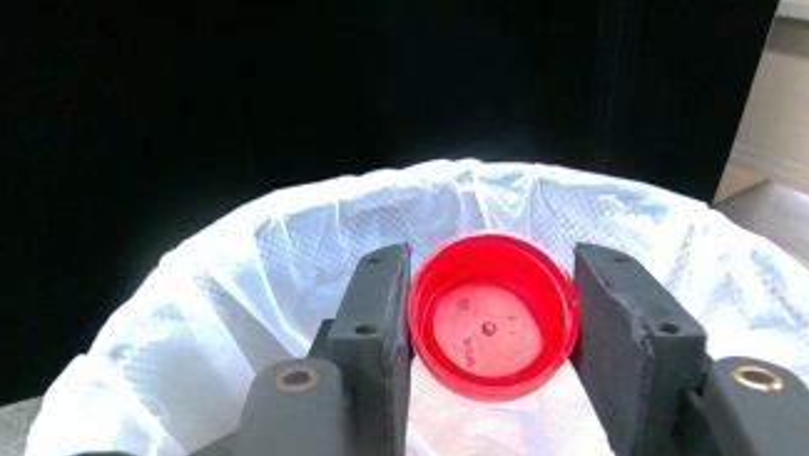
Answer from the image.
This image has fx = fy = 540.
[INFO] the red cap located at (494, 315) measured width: 32 mm
